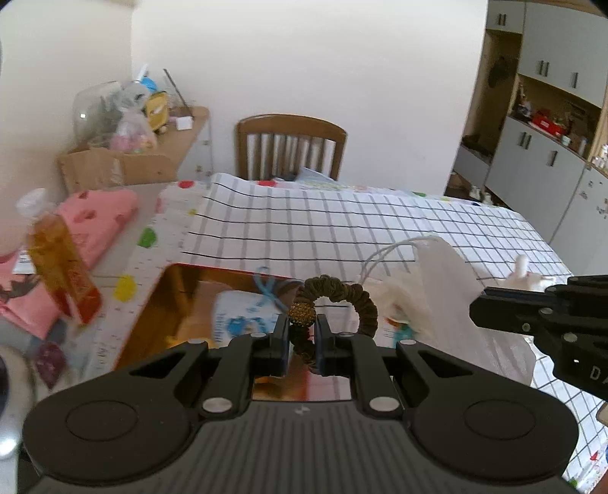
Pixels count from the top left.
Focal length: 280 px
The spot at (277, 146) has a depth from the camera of 121.8 centimeters.
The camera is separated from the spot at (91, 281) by 31.1 centimeters.
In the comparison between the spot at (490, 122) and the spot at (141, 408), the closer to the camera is the spot at (141, 408).
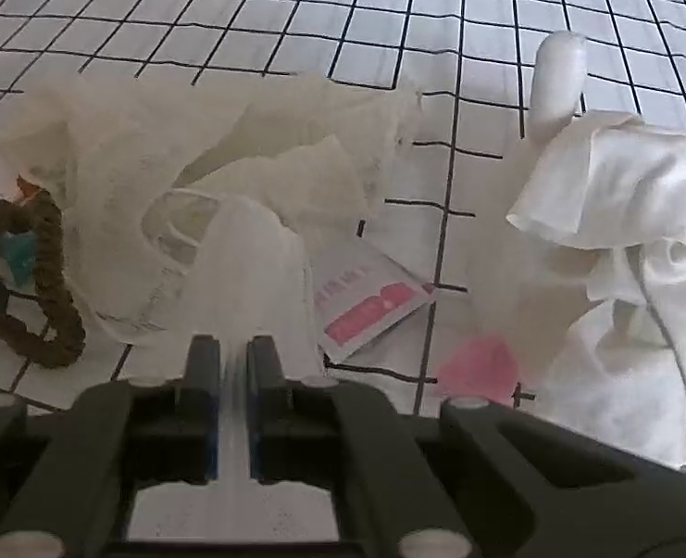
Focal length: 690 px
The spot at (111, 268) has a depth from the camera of 26.7 centimeters.
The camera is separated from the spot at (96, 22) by 44.5 centimeters.
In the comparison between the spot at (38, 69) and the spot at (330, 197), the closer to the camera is the spot at (330, 197).
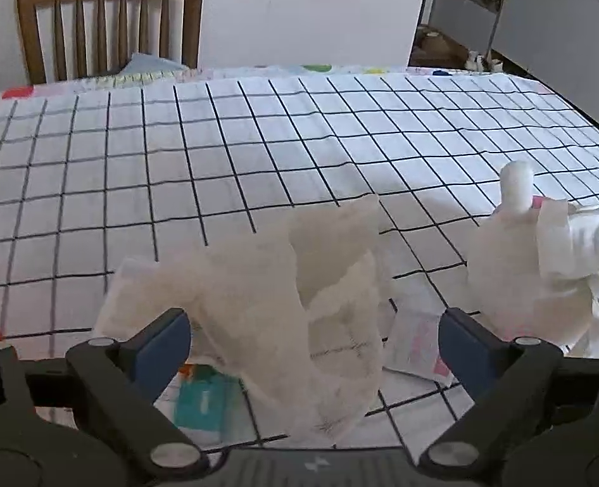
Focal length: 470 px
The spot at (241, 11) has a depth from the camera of 117.4 centimeters.
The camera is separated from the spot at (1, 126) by 43.2 centimeters.
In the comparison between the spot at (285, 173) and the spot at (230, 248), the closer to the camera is the spot at (230, 248).
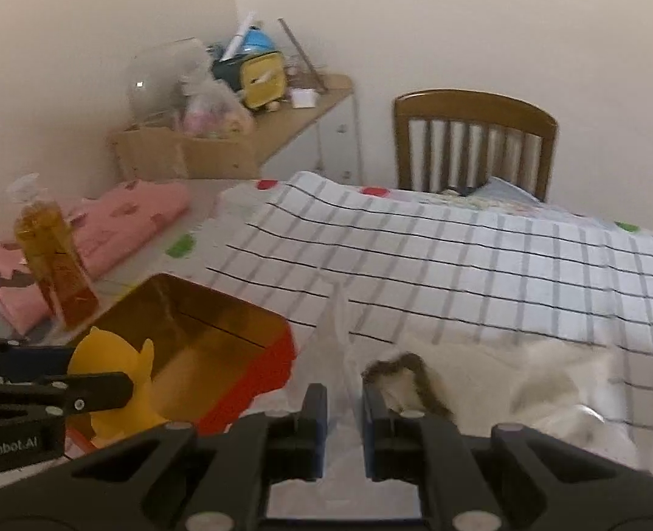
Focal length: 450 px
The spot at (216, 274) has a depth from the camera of 55.4 centimeters.
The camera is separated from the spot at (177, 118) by 84.0 centimeters.
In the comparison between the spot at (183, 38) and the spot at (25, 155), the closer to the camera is the spot at (25, 155).
